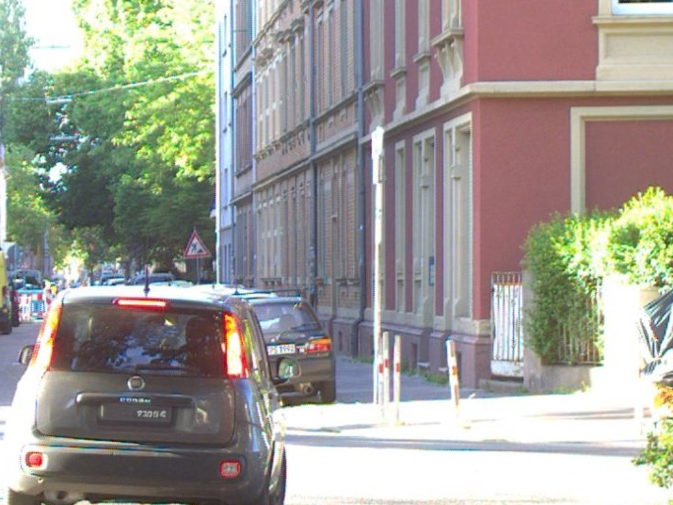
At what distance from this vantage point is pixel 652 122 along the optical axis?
4258 cm

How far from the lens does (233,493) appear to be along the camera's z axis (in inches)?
747

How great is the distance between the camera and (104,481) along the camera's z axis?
18884mm

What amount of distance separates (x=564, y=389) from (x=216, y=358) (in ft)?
73.0

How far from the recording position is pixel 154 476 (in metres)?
18.9

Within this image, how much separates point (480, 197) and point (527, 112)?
357 cm

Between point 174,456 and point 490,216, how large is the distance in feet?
87.7

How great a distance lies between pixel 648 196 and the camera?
4254 centimetres

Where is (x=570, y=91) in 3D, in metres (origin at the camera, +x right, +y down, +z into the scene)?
(3.08, -2.09, 42.52)

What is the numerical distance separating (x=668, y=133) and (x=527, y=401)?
5781 millimetres

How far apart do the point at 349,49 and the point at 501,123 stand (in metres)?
27.6

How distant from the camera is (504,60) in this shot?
1684 inches

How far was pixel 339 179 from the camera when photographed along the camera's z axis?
2893 inches

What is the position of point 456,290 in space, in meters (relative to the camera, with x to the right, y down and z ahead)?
(1.85, 0.58, 49.42)

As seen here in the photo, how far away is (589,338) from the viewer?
4095 cm

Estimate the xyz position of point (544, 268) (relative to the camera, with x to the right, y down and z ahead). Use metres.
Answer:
(2.74, 0.21, 42.63)

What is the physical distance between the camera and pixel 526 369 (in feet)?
139
